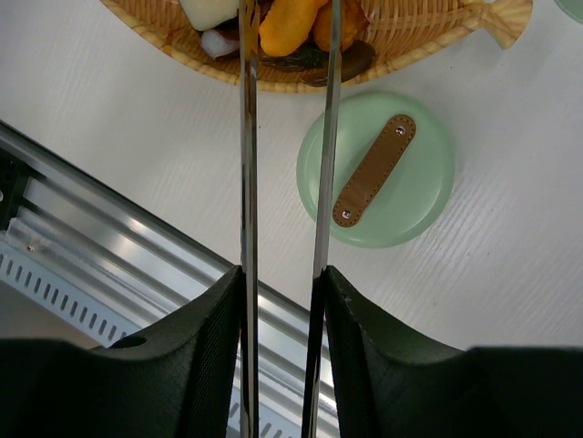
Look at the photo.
From the lens, pixel (475, 174) is about 25.0 cm away.
The camera depth at pixel (273, 119) is 26.9 cm.
Relative to the camera, pixel (516, 329) sits at a depth of 26.4 cm.
In the real scene, pixel (516, 329) and pixel (201, 69) are separated by 29.4 cm, point to point.
Looking through the camera, pixel (415, 280) is about 27.1 cm away.
